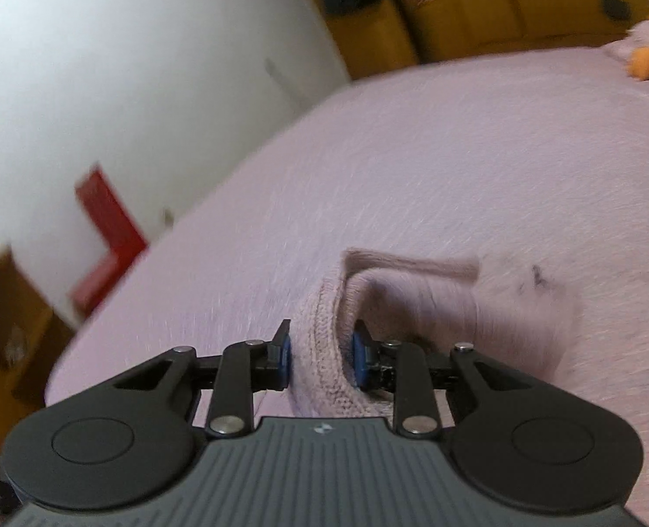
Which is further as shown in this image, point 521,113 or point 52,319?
point 52,319

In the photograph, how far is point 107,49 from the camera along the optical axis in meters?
1.32

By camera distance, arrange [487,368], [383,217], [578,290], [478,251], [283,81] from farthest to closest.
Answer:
1. [283,81]
2. [383,217]
3. [478,251]
4. [578,290]
5. [487,368]

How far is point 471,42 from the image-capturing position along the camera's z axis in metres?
1.94

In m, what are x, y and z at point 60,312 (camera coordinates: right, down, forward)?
(-1.412, 0.275, 1.320)

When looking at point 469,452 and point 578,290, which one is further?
point 578,290

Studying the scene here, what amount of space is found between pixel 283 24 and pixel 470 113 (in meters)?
2.60

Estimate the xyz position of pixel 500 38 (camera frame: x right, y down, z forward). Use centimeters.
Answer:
(130.8, -166.5, 173.6)

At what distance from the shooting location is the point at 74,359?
1.946 ft

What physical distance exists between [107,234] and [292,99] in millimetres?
1881

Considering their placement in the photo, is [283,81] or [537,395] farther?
[283,81]

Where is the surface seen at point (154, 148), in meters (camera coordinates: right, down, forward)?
(-1.028, -0.683, 1.694)

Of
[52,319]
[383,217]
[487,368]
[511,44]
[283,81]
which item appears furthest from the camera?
[283,81]

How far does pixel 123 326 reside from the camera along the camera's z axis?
0.59m

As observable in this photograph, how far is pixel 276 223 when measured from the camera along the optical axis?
607 mm

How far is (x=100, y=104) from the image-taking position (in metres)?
1.38

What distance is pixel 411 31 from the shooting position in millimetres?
2380

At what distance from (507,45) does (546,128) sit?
6.846 feet

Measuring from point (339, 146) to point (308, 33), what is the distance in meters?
2.67

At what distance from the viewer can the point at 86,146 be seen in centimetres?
137.0

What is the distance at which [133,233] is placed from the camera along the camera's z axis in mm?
1294

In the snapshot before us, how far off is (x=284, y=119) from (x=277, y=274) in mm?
2347

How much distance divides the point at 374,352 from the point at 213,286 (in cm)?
48.1
